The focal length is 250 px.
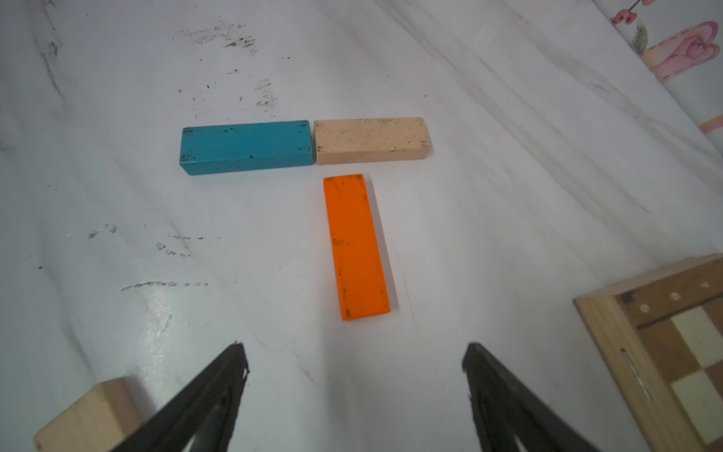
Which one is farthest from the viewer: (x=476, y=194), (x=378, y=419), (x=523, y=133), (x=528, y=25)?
(x=528, y=25)

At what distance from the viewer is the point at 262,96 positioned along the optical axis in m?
0.215

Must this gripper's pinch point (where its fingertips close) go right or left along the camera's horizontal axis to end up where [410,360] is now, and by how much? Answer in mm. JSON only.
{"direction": "right", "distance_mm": 34}

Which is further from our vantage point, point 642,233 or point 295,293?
point 642,233

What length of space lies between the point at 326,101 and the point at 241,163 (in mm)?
92

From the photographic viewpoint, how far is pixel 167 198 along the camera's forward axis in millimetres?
173

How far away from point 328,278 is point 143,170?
0.490 feet

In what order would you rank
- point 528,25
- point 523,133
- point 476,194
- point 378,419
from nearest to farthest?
1. point 378,419
2. point 476,194
3. point 523,133
4. point 528,25

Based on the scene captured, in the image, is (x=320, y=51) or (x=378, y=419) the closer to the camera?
(x=378, y=419)

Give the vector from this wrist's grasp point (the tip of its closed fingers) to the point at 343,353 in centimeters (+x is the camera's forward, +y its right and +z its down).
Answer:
(5.4, -0.6, 2.5)

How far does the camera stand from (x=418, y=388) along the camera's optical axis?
14.7cm

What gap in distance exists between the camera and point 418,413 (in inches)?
5.61

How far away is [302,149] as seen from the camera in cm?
18.2

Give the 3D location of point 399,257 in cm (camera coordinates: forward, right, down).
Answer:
(17.5, 3.2, 2.6)

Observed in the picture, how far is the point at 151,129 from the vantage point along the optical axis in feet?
0.630

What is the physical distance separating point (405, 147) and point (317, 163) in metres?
0.069

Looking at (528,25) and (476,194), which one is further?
(528,25)

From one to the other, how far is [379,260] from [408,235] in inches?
1.42

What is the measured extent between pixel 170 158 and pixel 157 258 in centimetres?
7.0

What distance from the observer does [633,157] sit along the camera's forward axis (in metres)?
0.236

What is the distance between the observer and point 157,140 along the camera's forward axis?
7.45 inches

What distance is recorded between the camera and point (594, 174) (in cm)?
22.3

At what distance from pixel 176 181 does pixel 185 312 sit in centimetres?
8.6

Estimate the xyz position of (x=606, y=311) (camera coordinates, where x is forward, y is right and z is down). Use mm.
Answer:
(160, 161, 56)

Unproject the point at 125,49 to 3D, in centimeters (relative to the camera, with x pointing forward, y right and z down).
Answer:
(21.9, -19.8, -13.5)

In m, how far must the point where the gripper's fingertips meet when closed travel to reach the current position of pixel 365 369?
0.062

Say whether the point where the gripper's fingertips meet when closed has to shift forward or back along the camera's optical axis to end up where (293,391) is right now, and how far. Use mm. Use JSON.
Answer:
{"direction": "forward", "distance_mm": 45}
